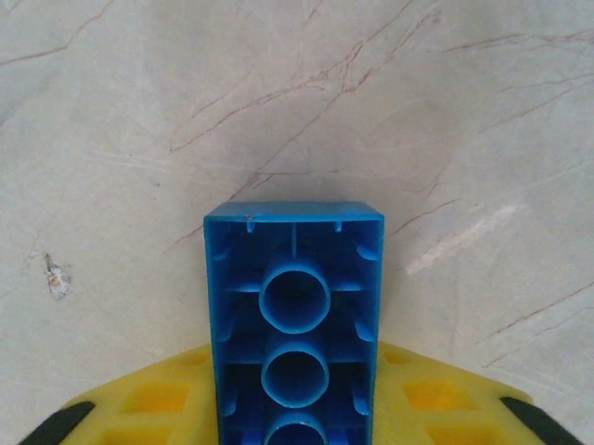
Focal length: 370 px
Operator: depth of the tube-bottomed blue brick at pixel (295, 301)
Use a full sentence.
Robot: The camera sees the tube-bottomed blue brick at pixel (295, 301) at a depth of 7.9 centimetres.
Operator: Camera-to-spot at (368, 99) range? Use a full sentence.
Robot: The distance between the lens and the spot at (368, 99) is 8.2 centimetres.
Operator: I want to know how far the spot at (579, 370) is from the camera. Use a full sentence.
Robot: The z-distance from the camera to the spot at (579, 370) is 9.6 centimetres.
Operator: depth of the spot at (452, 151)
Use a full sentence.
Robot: Measured from the camera, the spot at (452, 151) is 8.5 centimetres away.
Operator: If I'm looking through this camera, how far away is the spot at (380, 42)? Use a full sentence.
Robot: From the lens, the spot at (380, 42) is about 8.0 centimetres away.
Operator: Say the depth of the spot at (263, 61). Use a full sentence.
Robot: The estimated depth of the spot at (263, 61) from the camera is 8.0 centimetres.
